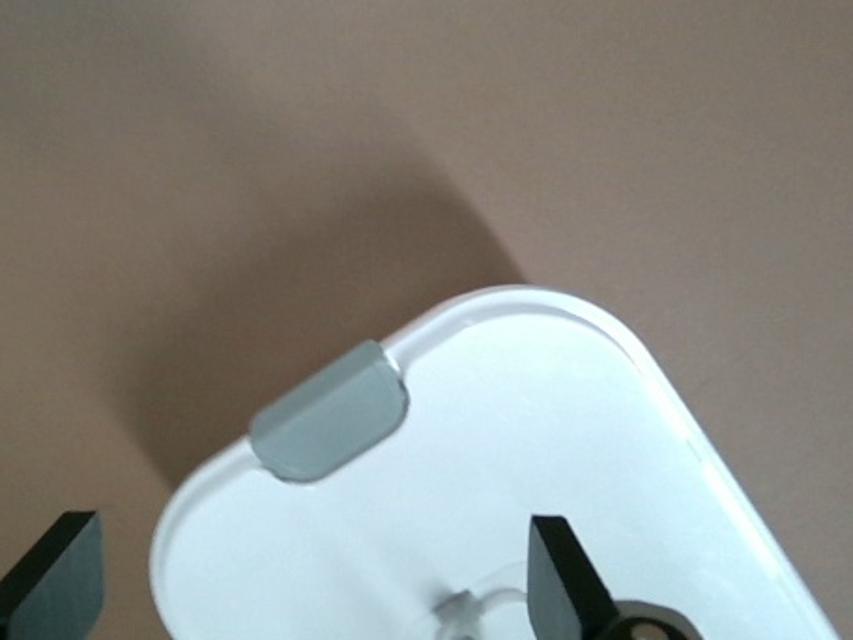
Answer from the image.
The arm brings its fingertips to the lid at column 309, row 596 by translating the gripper 0.01 meters to the left, 0.09 meters down and 0.15 meters forward.
